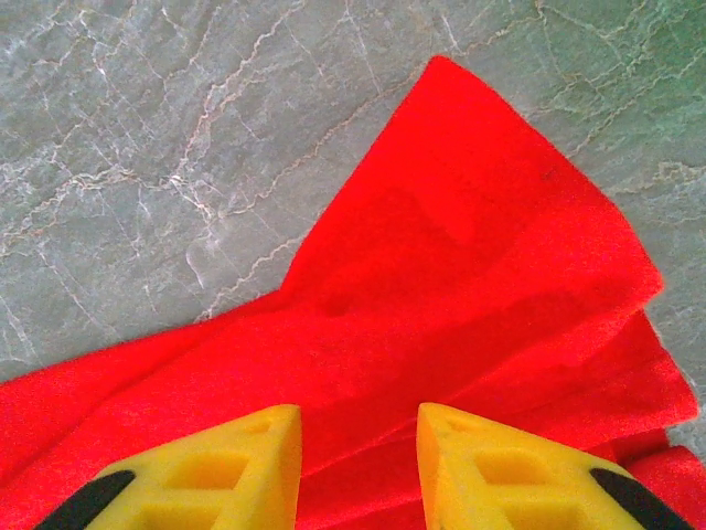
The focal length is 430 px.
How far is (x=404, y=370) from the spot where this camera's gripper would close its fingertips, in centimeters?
3.1

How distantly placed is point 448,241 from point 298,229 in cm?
4.6

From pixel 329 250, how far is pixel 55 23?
114 millimetres

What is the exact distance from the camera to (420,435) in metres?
0.088

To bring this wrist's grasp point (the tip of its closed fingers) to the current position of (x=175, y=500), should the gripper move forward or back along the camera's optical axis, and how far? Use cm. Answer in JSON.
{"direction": "back", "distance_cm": 3.6}

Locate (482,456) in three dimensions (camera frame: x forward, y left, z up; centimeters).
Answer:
(6.9, -2.0, -3.2)

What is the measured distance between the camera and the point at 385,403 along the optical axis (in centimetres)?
12.2

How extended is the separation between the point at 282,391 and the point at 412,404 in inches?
1.45

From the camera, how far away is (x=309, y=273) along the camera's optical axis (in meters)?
0.127

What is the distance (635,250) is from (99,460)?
16.5 centimetres

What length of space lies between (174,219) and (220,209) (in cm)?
1.5

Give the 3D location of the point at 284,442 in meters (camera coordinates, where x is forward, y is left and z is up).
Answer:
(0.074, 0.013, -0.031)

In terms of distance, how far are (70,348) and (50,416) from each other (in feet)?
0.074

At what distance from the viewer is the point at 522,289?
0.380ft

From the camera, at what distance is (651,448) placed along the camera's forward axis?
0.400ft

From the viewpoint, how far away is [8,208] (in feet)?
0.468

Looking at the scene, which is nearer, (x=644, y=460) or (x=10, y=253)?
(x=644, y=460)

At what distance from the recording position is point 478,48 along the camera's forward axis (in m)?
0.123

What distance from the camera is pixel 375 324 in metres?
0.121

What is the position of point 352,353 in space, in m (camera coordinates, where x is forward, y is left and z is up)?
(0.121, 0.001, -0.026)

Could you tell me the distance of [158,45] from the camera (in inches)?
5.25

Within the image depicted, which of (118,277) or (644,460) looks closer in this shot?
(644,460)

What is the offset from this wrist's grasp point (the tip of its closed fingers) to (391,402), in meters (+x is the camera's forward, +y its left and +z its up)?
(0.028, -0.009, -0.005)

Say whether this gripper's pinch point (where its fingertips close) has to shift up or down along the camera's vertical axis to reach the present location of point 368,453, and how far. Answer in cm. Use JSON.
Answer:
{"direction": "down", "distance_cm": 2.1}
